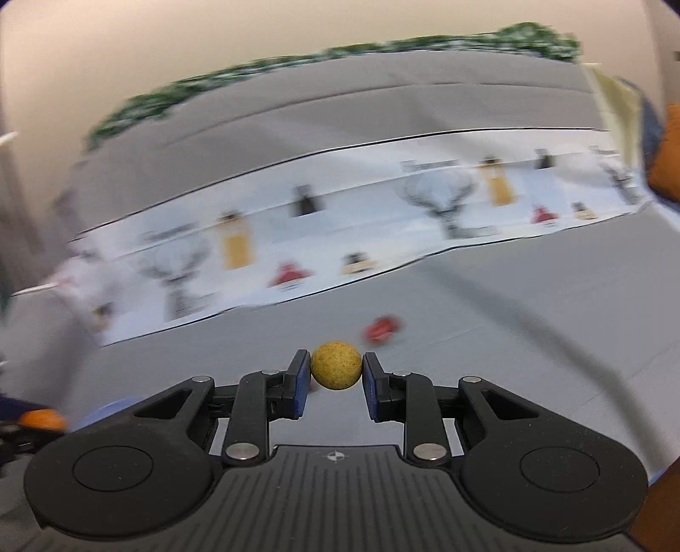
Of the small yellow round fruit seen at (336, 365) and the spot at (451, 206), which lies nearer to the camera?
Of the small yellow round fruit seen at (336, 365) and the spot at (451, 206), nearest the camera position is the small yellow round fruit seen at (336, 365).

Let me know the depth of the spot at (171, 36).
The distance from the camera to the spot at (171, 36) is 59.2 cm.

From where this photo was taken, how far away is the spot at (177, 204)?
The spot at (177, 204) has a depth from the camera of 64.1 cm.

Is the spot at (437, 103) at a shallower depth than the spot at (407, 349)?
nope

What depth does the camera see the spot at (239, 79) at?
The depth of the spot at (239, 79) is 62.4 cm.

